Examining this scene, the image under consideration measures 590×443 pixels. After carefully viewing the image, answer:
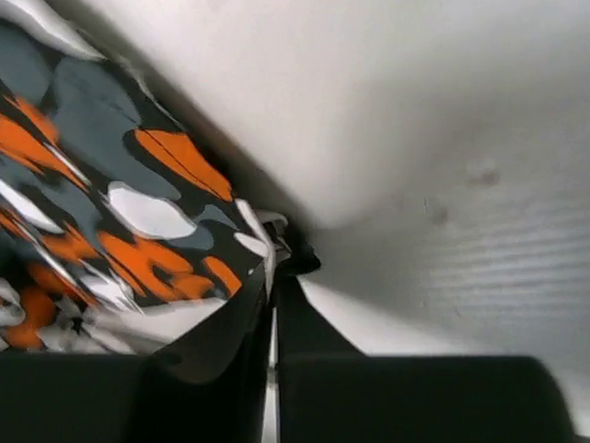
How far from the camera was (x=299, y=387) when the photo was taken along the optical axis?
0.106 ft

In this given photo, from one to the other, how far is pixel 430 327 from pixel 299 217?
0.165ft

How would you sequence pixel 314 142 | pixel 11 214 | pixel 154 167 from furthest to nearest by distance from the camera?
pixel 11 214 > pixel 154 167 > pixel 314 142

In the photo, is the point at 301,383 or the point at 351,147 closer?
the point at 301,383

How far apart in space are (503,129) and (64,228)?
0.701 feet

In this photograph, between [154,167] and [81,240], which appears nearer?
[154,167]

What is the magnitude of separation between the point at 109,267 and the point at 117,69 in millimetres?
149

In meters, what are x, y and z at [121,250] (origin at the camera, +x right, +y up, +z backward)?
(-0.075, -0.012, -0.206)

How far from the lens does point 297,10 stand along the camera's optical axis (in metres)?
0.07

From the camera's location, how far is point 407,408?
3.1 centimetres

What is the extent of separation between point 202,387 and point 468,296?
0.09m

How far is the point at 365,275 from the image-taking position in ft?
0.43

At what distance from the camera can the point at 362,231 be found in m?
0.11

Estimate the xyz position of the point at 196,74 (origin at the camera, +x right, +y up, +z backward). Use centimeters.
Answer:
(-2.0, 3.0, -9.7)

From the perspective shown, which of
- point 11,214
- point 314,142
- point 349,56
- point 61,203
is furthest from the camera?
point 11,214

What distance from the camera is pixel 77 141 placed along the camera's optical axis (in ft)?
0.47

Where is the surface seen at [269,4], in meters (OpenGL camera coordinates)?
(-0.004, 0.034, -0.074)

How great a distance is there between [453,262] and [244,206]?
5.3 cm

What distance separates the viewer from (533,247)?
0.09 meters

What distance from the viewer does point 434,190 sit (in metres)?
0.09

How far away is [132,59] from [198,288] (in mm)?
107

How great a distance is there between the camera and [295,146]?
100mm

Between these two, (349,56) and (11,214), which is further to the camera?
(11,214)
